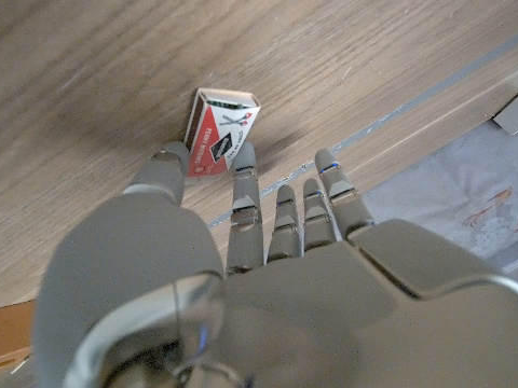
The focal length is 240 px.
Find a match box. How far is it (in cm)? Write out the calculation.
Position in the image: (222, 133)
Endpoints: (187, 128), (242, 142)
Apparent span = √((242 - 187)² + (142 - 128)²) = 57 px
Real span ≈ 3.5 cm
Distance = focal length × real span / apparent span = 240 × 3.5 / 57 = 14.7 cm
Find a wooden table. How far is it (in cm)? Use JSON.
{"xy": [31, 98], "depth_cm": 9.6}
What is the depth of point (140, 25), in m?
0.093
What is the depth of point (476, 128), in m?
0.486
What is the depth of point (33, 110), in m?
0.099
